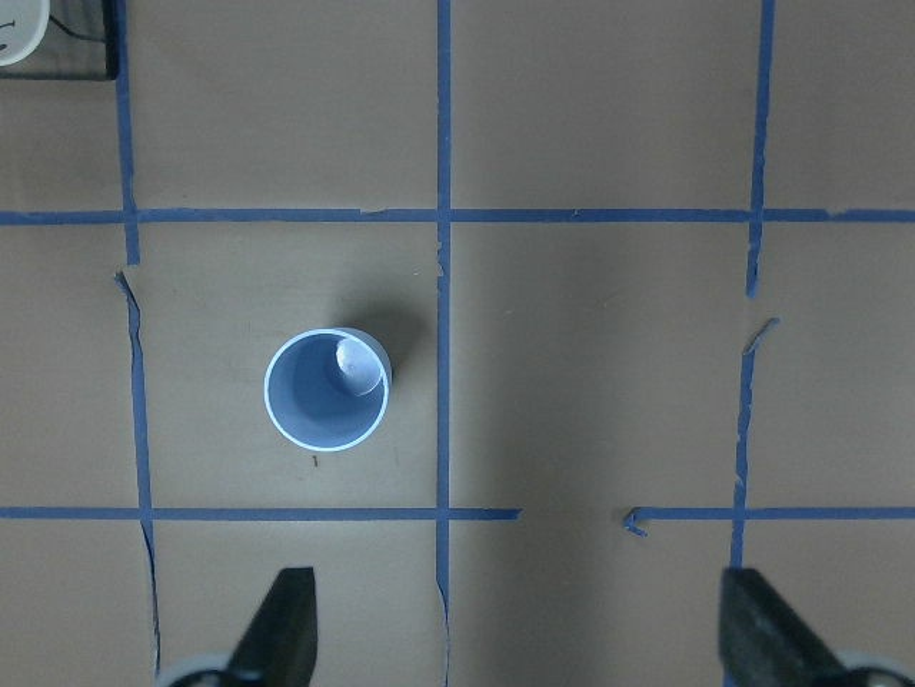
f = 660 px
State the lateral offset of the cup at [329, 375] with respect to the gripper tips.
4.7 inches to the left.
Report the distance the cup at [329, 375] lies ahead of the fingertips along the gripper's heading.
14.3 inches.
